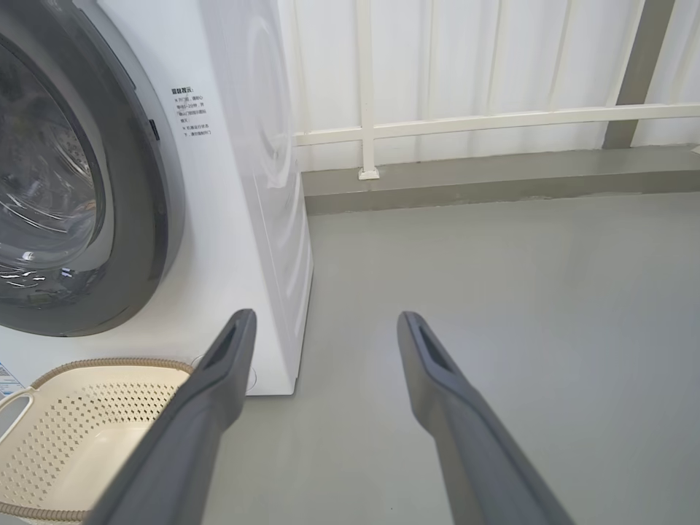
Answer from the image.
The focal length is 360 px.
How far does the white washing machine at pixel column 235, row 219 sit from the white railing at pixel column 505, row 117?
104.3cm
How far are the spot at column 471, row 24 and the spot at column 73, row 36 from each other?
109.7cm
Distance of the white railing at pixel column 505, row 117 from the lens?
114.9cm
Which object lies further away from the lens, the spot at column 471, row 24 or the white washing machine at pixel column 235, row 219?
the spot at column 471, row 24
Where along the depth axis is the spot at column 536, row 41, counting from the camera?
107.9cm
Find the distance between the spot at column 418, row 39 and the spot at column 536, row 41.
34.5cm
